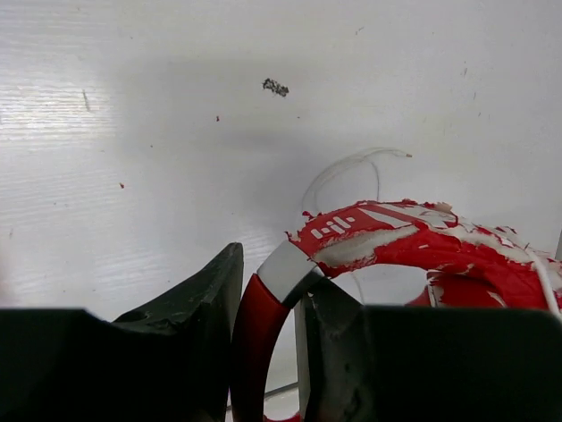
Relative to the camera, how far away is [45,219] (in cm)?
31.0

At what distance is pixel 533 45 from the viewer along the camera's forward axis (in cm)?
47.8

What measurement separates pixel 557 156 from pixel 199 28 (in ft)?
1.93

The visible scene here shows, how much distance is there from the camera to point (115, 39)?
0.29 metres

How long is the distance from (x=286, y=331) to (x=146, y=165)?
0.27 metres

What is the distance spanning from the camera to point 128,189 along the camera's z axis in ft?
1.08

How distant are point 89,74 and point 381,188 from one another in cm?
33.5

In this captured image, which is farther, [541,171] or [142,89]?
[541,171]

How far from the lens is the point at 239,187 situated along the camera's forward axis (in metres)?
0.37

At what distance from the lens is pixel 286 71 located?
1.170 feet

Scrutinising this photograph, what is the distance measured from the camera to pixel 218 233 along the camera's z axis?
0.38 m

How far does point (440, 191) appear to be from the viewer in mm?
487

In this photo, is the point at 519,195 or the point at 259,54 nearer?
the point at 259,54

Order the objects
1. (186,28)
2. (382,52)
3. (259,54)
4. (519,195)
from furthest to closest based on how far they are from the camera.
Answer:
(519,195)
(382,52)
(259,54)
(186,28)

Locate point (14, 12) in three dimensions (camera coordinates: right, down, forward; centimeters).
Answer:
(-20.1, -15.0, 26.4)

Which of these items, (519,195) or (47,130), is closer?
(47,130)

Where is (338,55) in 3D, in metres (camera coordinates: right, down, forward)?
(0.061, -0.165, 0.373)

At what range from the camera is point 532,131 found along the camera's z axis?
52.6 cm

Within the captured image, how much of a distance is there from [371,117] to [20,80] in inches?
13.39

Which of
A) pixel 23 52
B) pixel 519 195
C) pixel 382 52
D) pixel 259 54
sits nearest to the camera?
pixel 23 52

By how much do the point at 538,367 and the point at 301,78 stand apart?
36.7cm

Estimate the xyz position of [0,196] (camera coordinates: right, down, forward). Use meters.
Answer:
(-0.236, -0.012, 0.292)

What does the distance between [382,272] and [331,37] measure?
0.31 meters
